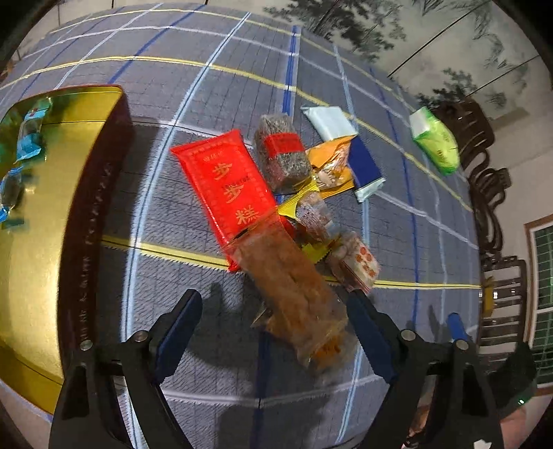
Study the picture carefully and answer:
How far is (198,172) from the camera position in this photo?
146 mm

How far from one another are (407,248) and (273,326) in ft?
0.672

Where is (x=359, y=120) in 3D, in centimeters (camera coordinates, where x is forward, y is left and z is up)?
(26.2, -12.4, 16.9)

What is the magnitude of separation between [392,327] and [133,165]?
0.200m

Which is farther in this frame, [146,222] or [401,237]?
[401,237]

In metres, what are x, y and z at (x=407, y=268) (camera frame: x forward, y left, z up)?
(0.230, -0.167, -0.042)

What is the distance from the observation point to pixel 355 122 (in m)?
0.255

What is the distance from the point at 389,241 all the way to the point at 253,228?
0.171 metres

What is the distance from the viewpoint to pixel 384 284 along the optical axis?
208 mm

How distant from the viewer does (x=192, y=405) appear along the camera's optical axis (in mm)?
115

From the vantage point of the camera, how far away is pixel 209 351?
0.132 metres

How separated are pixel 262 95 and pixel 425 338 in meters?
0.388

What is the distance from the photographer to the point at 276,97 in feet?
0.685

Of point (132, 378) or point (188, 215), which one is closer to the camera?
point (132, 378)

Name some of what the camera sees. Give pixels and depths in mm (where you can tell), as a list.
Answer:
- red band (283, 143)
- orange packet (331, 162): 170 mm
- long clear brown snack (297, 297)
- blue-and-white packet (364, 163): 215 mm
- gold-lined tin (41, 207)
- red packet (224, 187): 150 mm

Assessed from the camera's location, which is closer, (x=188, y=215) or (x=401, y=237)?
(x=188, y=215)

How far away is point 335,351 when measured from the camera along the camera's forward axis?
0.147m

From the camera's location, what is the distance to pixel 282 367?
0.148 m
